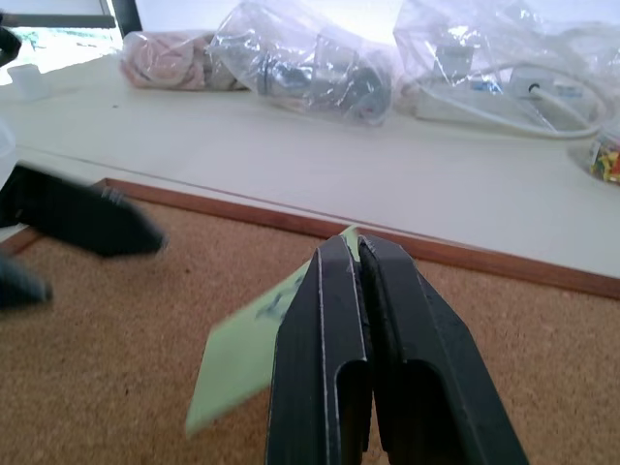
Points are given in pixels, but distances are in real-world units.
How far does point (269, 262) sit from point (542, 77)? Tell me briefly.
Point (542, 77) and point (269, 262) sit about 0.358 m from each other.
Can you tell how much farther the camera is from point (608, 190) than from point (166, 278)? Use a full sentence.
Point (608, 190) is farther from the camera than point (166, 278) by 0.098 m.
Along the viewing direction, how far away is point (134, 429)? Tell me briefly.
Point (134, 429) is at a depth of 0.153 m.
